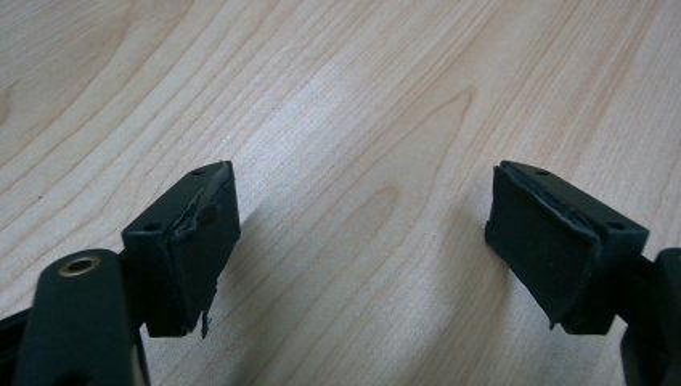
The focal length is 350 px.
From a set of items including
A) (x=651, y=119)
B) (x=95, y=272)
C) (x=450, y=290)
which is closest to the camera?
(x=95, y=272)

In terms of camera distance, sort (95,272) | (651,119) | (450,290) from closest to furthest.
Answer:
(95,272)
(450,290)
(651,119)

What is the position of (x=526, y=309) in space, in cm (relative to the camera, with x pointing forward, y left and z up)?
(9.3, -5.0, -3.1)

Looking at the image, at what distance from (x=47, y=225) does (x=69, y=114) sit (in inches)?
1.61

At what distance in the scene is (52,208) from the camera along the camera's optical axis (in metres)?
0.104

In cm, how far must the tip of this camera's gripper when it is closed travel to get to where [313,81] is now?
4.9

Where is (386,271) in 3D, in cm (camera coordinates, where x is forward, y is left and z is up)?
(9.7, -1.3, -2.2)

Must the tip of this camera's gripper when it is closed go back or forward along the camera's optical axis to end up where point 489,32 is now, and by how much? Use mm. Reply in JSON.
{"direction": "forward", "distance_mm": 25}

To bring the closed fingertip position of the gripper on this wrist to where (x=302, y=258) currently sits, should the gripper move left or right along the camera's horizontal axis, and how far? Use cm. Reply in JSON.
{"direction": "left", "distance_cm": 2.0}

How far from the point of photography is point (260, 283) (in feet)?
0.313

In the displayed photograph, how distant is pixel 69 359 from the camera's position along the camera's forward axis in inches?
1.77

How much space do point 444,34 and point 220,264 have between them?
4.63 inches

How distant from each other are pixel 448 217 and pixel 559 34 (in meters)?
0.094

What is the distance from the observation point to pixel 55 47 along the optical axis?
0.434 feet

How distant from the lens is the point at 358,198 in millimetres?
106

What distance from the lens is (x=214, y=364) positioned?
8.7 cm

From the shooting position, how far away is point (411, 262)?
9.8 centimetres

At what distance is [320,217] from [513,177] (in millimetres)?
53

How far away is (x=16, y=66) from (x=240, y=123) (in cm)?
8.9

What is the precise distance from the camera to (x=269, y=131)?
0.382ft

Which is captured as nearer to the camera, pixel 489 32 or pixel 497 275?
pixel 497 275

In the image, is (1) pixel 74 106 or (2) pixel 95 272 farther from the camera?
(1) pixel 74 106

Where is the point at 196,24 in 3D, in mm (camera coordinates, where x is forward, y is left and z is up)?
(138, 57, 67)

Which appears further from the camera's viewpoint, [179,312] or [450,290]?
[450,290]

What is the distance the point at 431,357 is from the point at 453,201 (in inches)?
1.75

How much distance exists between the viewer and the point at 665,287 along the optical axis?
53 millimetres

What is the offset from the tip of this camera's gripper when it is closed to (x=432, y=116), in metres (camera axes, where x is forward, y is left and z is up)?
(0.008, -0.022, 0.028)
